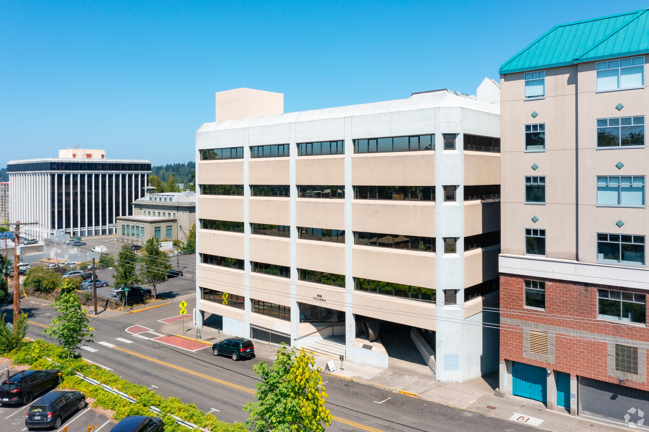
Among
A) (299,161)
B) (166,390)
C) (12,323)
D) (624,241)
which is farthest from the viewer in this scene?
(12,323)

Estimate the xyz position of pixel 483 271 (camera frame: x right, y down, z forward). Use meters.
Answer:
(11.96, 4.22, 35.31)

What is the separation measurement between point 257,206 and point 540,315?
25.7 m

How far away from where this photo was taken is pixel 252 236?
4441 centimetres

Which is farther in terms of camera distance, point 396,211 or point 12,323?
point 12,323

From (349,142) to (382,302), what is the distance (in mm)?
12820

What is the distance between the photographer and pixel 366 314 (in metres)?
36.5

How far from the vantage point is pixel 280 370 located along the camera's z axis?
1938 cm

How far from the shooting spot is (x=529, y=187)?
30.2m

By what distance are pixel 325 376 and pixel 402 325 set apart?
13.8 metres

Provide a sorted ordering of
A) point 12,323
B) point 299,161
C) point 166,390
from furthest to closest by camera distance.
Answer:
point 12,323
point 299,161
point 166,390

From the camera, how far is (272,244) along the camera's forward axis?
140 feet

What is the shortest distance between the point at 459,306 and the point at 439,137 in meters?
11.9

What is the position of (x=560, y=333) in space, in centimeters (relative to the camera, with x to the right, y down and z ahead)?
(1416, 702, 2806)

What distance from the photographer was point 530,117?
29.9 m

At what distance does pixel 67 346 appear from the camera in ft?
114

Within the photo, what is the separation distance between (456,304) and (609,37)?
19.0 m

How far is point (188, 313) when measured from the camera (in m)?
56.3

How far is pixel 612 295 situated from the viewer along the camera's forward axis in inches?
1045

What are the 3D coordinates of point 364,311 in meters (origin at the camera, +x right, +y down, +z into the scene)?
(3.12, 7.47, 36.72)

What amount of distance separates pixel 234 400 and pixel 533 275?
21.0 m

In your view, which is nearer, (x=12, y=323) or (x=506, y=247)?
(x=506, y=247)
